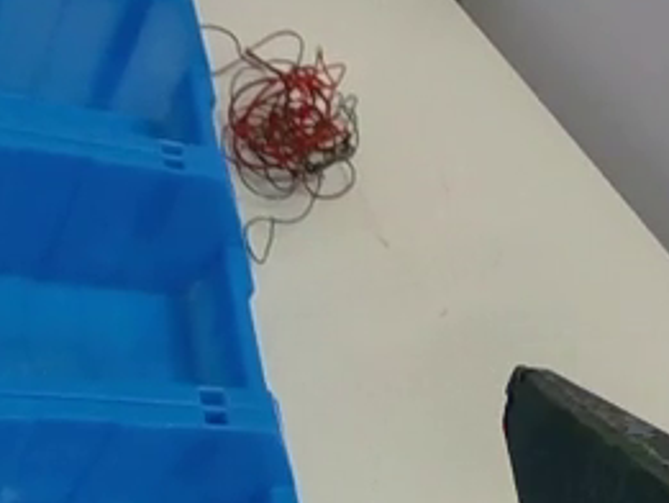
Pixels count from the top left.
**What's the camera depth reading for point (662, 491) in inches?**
Its depth is about 4.0in.

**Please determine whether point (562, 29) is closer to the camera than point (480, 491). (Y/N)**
N

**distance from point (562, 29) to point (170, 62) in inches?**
roughly 18.8in

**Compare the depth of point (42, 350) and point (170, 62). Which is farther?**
Point (170, 62).

